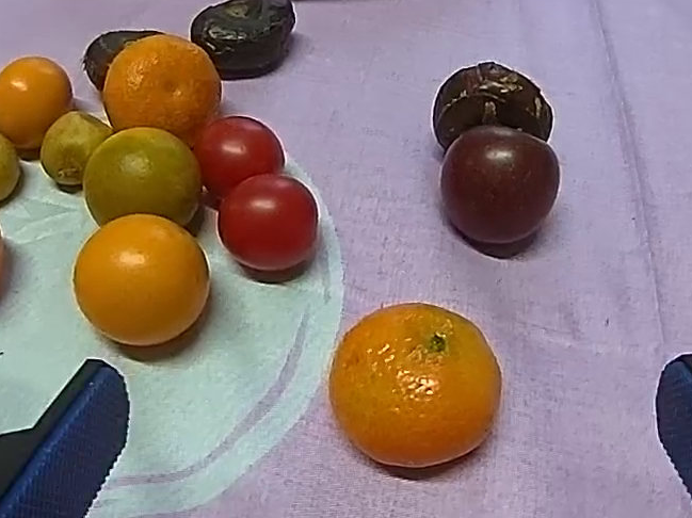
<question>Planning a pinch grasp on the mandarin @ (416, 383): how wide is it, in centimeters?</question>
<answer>Looks like 4.3 centimeters.</answer>
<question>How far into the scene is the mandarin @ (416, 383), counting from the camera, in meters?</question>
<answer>Close to 0.147 meters.</answer>
